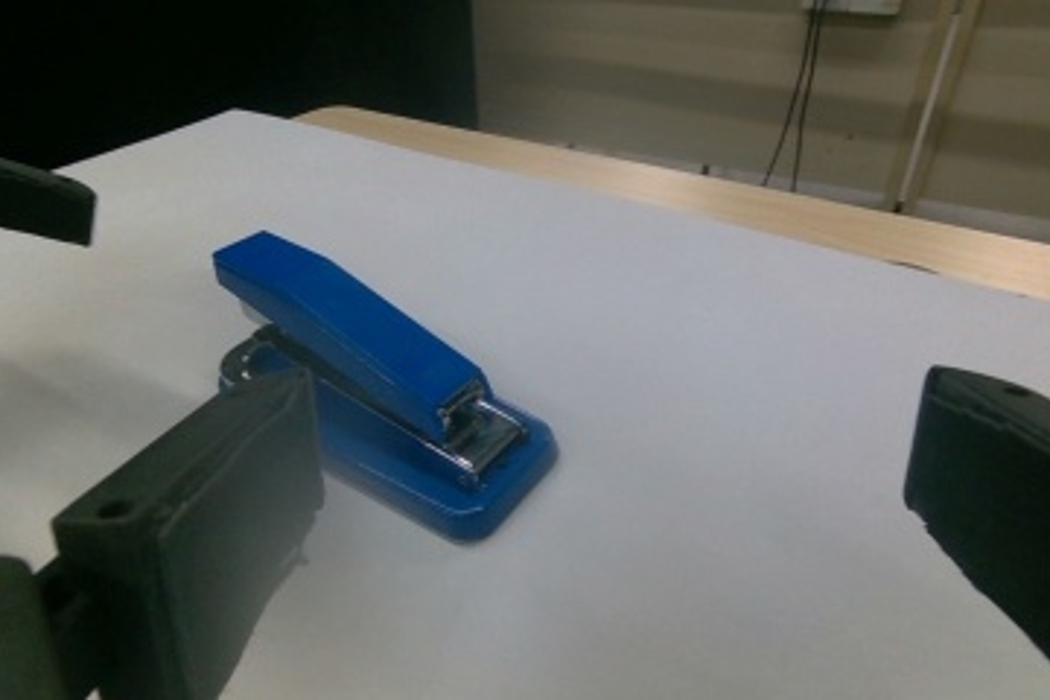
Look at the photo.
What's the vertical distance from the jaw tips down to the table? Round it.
The drop is 9 cm.
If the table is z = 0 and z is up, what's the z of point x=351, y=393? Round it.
Its height is 2 cm.
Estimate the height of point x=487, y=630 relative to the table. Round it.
It's 0 cm up.
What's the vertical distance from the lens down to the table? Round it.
It's 16 cm up.
